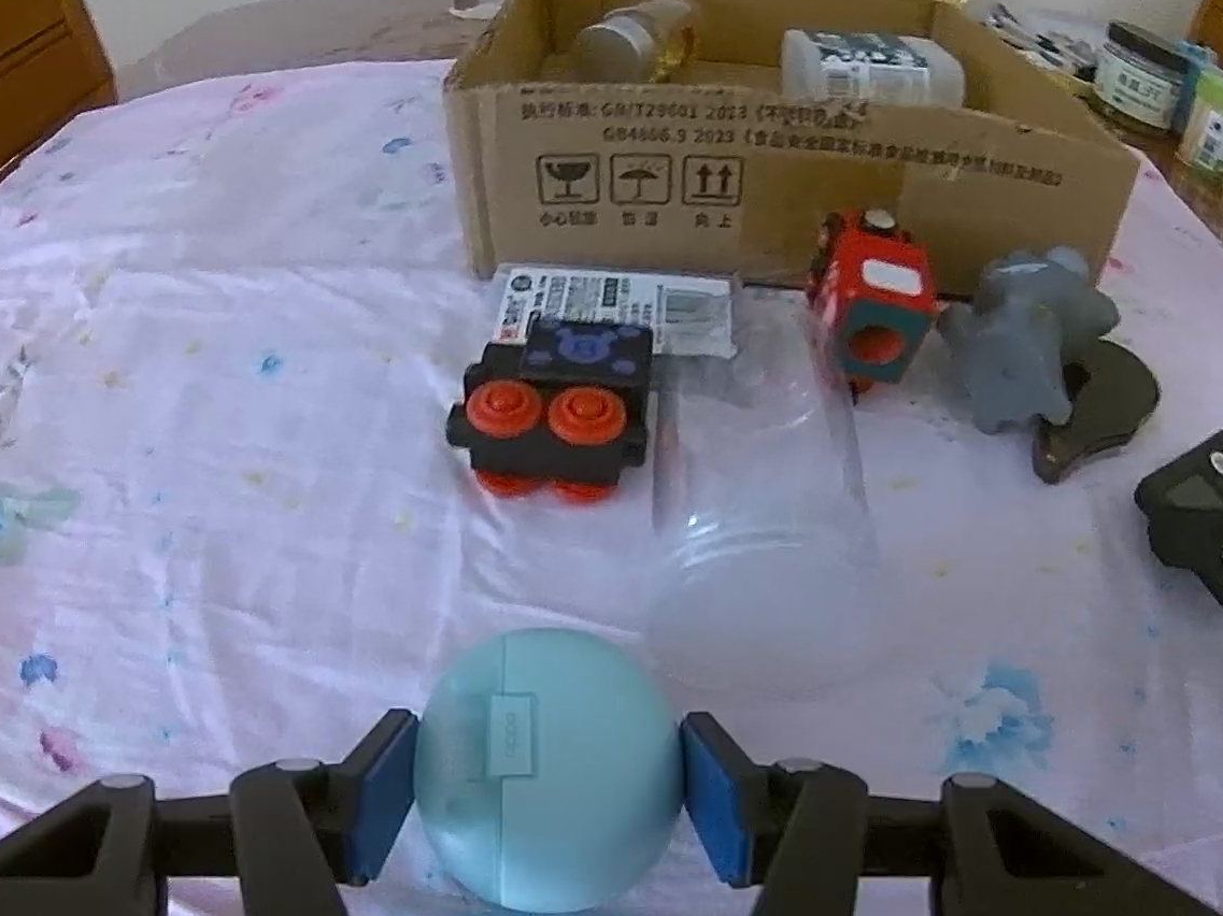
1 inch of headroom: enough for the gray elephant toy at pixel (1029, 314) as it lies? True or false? False
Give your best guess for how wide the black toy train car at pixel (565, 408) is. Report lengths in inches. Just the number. 2.0
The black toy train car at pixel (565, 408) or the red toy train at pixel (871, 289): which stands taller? red toy train
